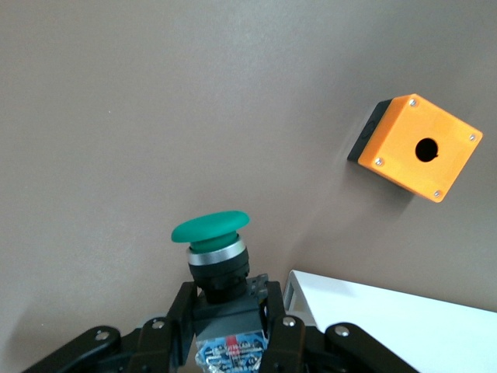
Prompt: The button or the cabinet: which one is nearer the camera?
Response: the button

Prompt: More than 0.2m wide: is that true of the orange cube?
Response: no

